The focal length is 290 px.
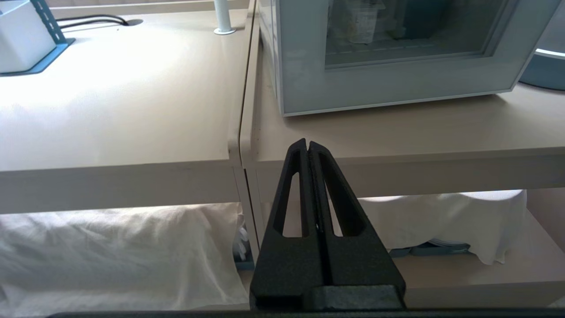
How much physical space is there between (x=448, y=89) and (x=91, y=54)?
746 mm

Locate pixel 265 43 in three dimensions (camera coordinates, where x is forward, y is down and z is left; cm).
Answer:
(57.4, -23.7, 3.4)

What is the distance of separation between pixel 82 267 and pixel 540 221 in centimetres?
129.1

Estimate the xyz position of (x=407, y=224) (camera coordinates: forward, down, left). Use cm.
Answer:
(69.9, 14.9, -30.5)

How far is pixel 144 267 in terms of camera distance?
0.73m

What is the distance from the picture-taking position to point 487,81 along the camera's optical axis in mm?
446

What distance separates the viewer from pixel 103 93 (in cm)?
52.7

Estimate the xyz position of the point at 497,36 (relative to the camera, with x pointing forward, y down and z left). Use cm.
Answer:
(40.2, -17.6, -30.2)

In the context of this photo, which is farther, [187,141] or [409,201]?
[409,201]

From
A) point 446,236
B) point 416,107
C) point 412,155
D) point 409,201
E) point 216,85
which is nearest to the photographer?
point 412,155

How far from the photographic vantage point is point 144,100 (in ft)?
1.65

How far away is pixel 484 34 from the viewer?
41.5 centimetres

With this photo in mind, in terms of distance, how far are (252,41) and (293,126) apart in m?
0.28

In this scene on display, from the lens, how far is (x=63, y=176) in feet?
1.31

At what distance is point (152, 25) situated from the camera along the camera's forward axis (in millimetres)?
792

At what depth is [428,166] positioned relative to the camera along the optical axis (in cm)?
40.7

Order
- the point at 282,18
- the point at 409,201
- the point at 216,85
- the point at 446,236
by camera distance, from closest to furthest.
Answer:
the point at 282,18 → the point at 216,85 → the point at 409,201 → the point at 446,236

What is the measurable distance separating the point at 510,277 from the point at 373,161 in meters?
0.67

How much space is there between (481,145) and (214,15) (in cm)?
75.1

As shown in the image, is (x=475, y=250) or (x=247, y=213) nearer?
(x=247, y=213)

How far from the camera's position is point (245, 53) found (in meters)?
0.57

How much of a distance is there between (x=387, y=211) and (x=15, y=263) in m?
0.94

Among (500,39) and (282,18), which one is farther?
(500,39)
